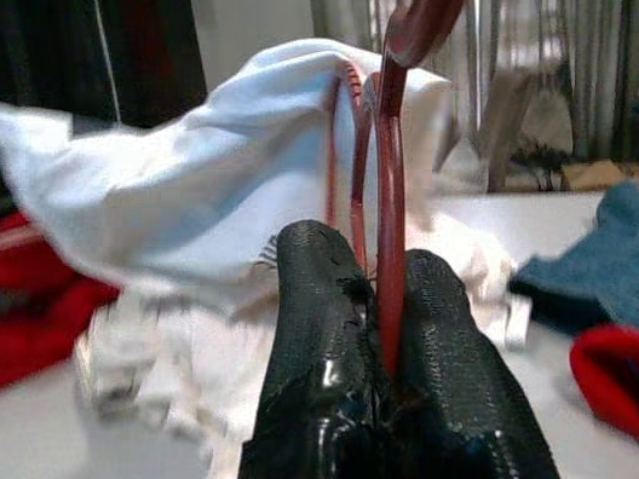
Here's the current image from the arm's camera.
Looking through the camera, the spot at (x=139, y=444) is about 34.6 cm away.
The spot at (x=627, y=290) has a depth from the camera of 37.1 cm.
Along the camera's viewing axis, the spot at (x=369, y=300) is 7.4 cm out.
The camera is separated from the spot at (x=199, y=457) by 32.0 cm.
The camera sees the spot at (x=151, y=295) at a depth of 36.6 cm.
In this image, the depth of the spot at (x=208, y=219) is roughly 31.9 cm.
From the spot at (x=151, y=295) to the spot at (x=369, y=300) it is 32.1 cm.
